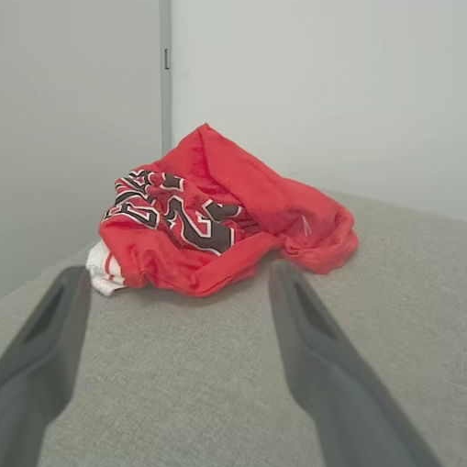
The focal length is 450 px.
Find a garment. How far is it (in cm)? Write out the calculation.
Position in the image: (205, 211)
Edges: (100, 229), (316, 189)
Apparent size = sqrt((316 - 100)^2 + (229 - 189)^2) = 220 px
True size: about 19.1 cm
Depth = focal length * true size / apparent size = 450 * 19.1 / 220 = 39.1 cm
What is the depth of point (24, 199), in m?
0.70
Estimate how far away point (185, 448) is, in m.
0.24
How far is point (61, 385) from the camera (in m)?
0.08
